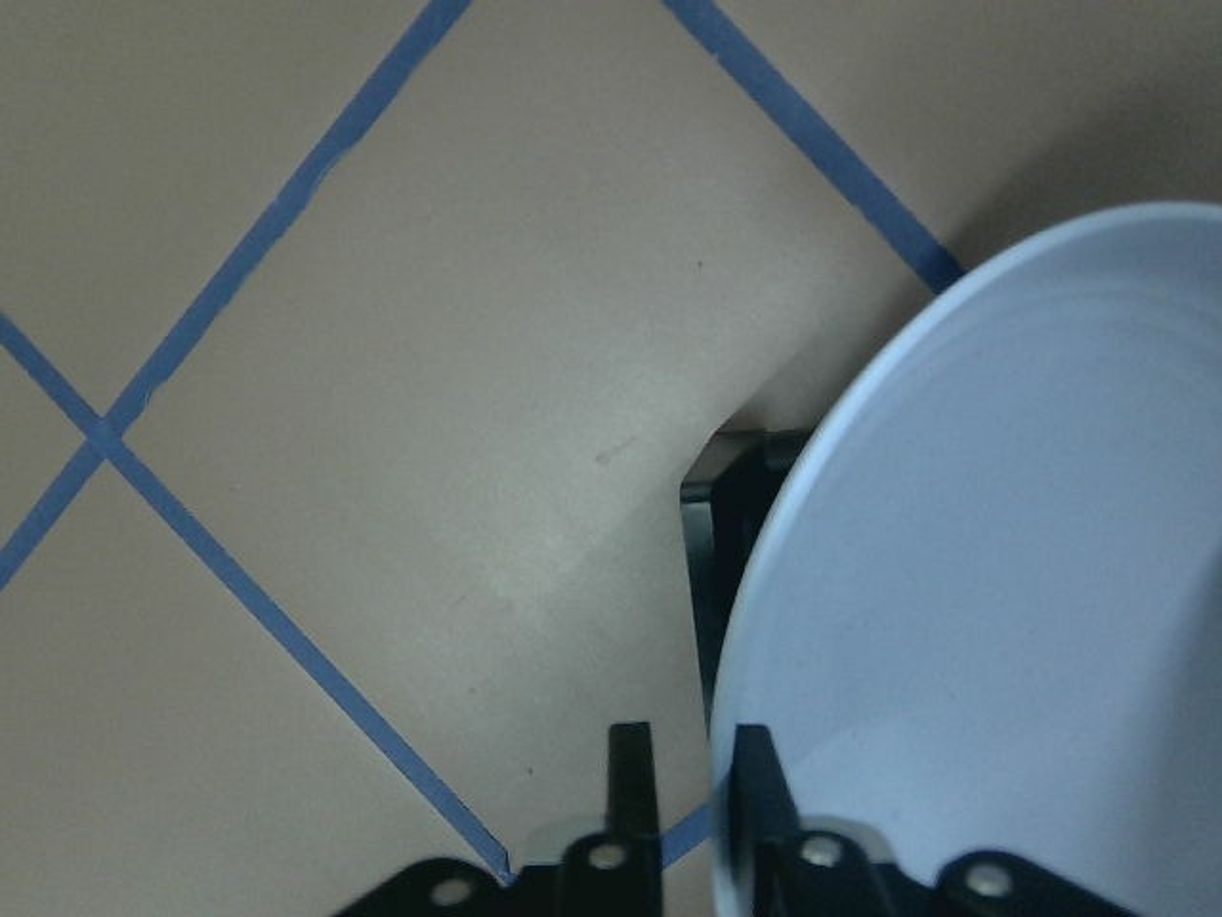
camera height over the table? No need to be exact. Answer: 26cm.
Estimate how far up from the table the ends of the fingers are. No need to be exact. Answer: 11cm.
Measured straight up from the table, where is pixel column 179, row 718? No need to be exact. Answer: 0cm.
